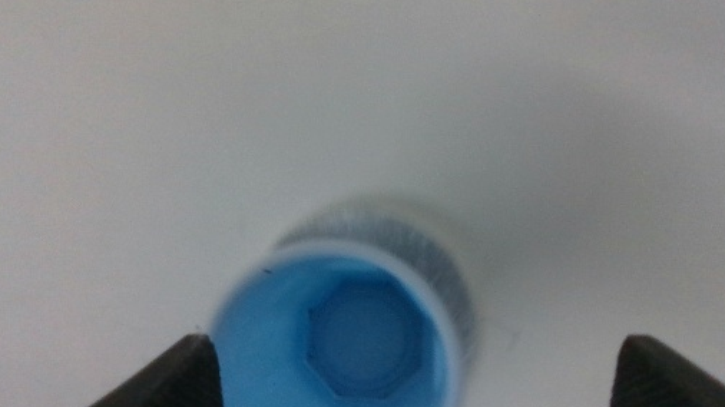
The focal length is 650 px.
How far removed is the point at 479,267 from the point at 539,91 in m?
0.07

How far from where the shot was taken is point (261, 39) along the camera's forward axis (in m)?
0.25

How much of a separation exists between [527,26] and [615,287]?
102mm

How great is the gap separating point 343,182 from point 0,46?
149 millimetres

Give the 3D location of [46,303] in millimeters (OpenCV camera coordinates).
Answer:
(-125, 40, 259)

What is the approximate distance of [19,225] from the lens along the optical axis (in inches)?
10.31

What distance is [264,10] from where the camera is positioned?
25.4 centimetres

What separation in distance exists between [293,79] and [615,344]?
157 mm

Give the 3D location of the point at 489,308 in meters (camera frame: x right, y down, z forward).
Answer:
(0.047, 0.039, 0.241)

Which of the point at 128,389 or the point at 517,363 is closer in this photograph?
the point at 128,389

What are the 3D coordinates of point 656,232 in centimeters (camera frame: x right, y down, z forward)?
(10.7, 1.1, 23.6)

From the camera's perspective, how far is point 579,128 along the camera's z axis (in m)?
0.24

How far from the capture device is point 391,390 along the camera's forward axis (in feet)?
0.79

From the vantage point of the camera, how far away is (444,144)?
0.25m

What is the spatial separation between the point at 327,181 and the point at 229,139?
4.2 cm

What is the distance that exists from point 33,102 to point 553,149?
20.5 cm

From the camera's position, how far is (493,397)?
239 mm

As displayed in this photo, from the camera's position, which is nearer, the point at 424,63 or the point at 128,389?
the point at 128,389

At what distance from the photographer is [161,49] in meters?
0.26

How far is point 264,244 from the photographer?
0.25 meters

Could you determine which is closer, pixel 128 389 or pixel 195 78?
pixel 128 389

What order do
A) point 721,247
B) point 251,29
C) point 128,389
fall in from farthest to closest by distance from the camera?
point 251,29 > point 721,247 > point 128,389

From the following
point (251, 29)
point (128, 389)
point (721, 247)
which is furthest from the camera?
point (251, 29)
